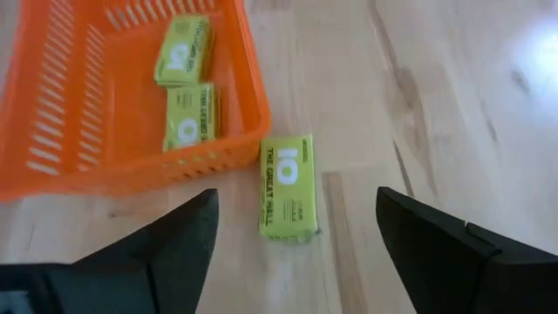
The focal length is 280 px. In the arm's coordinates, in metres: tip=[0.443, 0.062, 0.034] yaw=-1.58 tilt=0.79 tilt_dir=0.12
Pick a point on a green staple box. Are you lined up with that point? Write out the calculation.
Green staple box: at (288, 212)
Where the gripper would land if lowered vertically: (307, 220)
Error right in the picture ≈ -0.010 m
Error up in the picture ≈ 0.005 m
Picture right, in the arm's axes = (cos(yaw), sin(yaw)) = (cos(-1.58), sin(-1.58)) = (-0.009, -1.000)
Picture up, in the arm's axes = (-sin(yaw), cos(yaw)) = (1.000, -0.009)
Move = error right × picture right + error up × picture up = -0.010 × (-0.009, -1.000) + 0.005 × (1.000, -0.009) = (0.005, 0.010) m
New position = tip + move = (0.443, 0.062) + (0.005, 0.010) = (0.448, 0.072) m
Distance to move = √(0.005² + 0.010²) = 0.011 m
Lined up (within 0.02 m)? 0.011 < 0.02, so yes
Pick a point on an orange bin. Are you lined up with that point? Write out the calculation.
Orange bin: at (84, 104)
Where the gripper would land if lowered vertically: (307, 220)
Error right in the picture ≈ -0.130 m
Error up in the picture ≈ 0.070 m
Picture right, in the arm's axes = (cos(yaw), sin(yaw)) = (cos(-1.58), sin(-1.58)) = (-0.009, -1.000)
Picture up, in the arm's axes = (-sin(yaw), cos(yaw)) = (1.000, -0.009)
Move = error right × picture right + error up × picture up = -0.130 × (-0.009, -1.000) + 0.070 × (1.000, -0.009) = (0.071, 0.129) m
New position = tip + move = (0.443, 0.062) + (0.071, 0.129) = (0.514, 0.191) m
Distance to move = √(0.071² + 0.129²) = 0.147 m
Lined up (within 0.02 m)? 0.147 ≥ 0.02, so no
